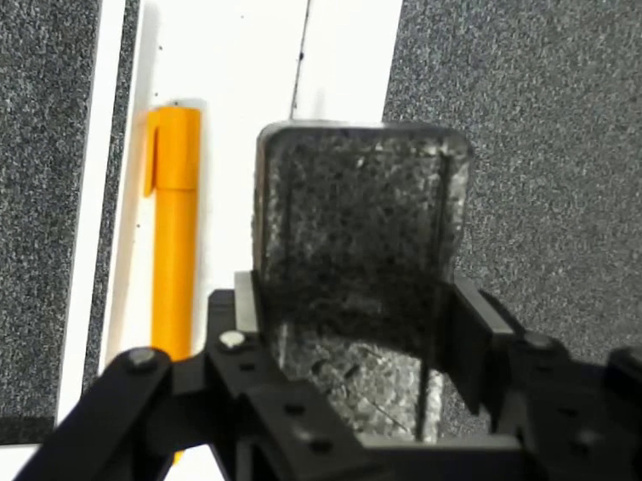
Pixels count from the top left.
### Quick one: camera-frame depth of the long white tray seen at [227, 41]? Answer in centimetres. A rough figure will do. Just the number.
22

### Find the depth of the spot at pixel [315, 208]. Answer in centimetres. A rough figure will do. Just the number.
15

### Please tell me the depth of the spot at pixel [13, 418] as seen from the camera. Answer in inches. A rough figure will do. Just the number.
37

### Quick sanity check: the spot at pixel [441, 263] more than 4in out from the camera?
yes

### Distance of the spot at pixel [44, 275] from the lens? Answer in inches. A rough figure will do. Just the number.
36

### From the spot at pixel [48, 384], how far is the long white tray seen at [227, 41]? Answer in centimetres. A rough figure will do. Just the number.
91

